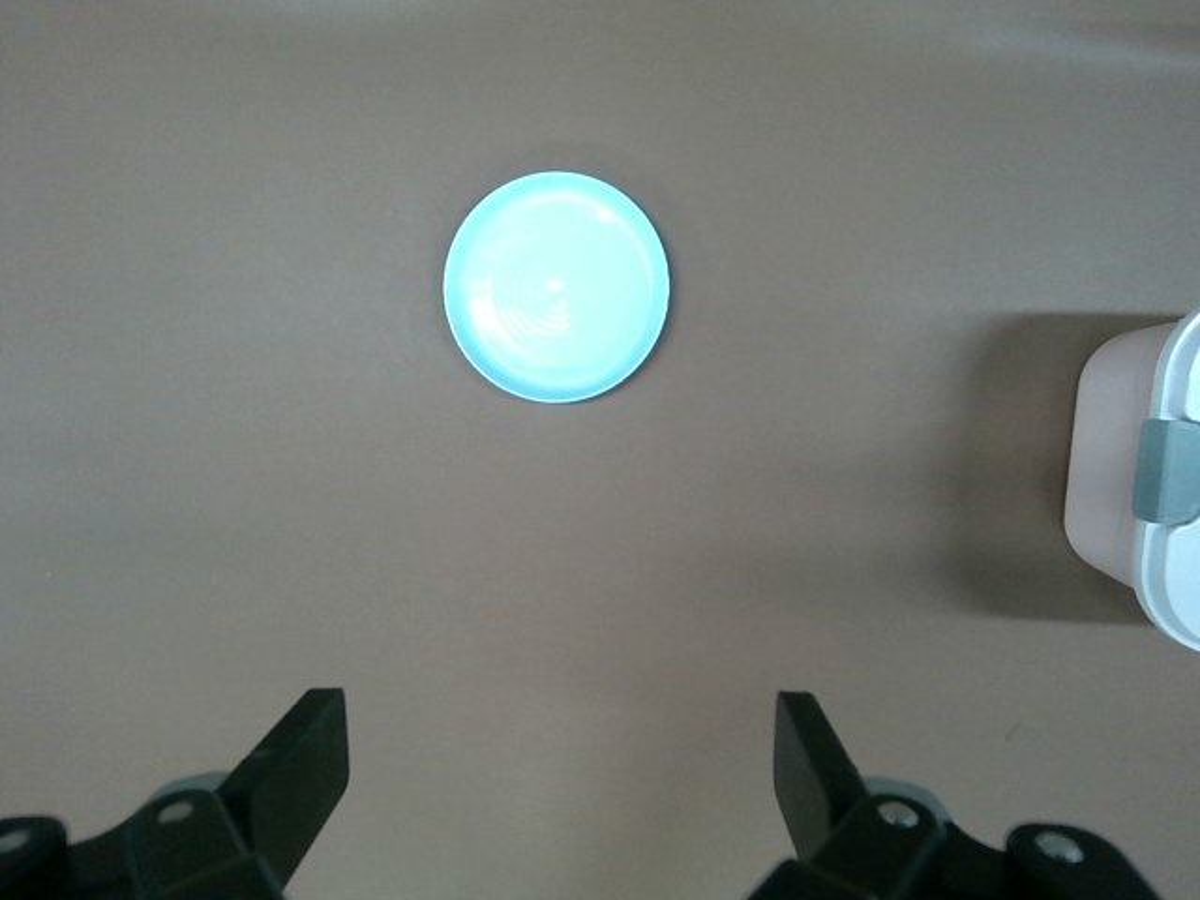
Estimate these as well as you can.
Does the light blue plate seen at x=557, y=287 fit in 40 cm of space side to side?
Yes.
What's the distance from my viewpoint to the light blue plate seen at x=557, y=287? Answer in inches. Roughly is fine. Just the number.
24
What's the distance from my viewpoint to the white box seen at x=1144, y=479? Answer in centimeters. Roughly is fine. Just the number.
46
